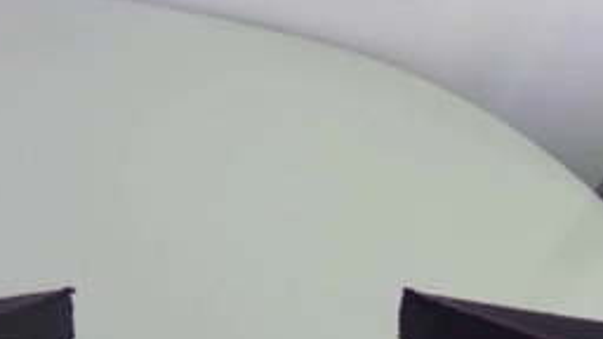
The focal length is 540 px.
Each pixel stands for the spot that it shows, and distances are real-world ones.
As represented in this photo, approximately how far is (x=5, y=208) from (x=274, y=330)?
21.8 cm

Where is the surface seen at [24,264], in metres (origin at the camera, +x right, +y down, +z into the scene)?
(-0.188, 0.066, 0.328)

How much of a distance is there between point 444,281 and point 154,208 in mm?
247

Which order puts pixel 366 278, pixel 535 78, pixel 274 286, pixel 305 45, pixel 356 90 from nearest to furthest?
pixel 274 286 < pixel 366 278 < pixel 356 90 < pixel 305 45 < pixel 535 78

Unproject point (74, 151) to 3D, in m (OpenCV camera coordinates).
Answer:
(-0.193, -0.015, 0.429)

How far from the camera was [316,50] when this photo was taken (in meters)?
0.711

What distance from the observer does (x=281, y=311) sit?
0.369 m

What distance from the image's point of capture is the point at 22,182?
15.10 inches

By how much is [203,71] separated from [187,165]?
168mm

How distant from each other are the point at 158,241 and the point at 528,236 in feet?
1.226

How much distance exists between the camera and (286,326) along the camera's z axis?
0.360m

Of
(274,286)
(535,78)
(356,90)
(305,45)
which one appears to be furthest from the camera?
(535,78)

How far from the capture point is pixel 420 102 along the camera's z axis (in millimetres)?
681

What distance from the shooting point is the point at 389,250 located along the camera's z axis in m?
0.449

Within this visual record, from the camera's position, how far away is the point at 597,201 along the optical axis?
63.4cm

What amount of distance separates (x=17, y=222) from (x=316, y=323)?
9.06 inches

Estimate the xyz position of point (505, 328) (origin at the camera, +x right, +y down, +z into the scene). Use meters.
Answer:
(0.032, 0.025, 0.077)

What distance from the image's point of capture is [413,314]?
0.359ft

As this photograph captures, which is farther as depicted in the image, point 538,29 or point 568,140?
point 568,140

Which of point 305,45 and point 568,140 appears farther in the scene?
point 568,140

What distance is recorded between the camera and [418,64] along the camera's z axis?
2.579ft

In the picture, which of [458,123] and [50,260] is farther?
[458,123]

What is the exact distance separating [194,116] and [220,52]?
0.146 meters
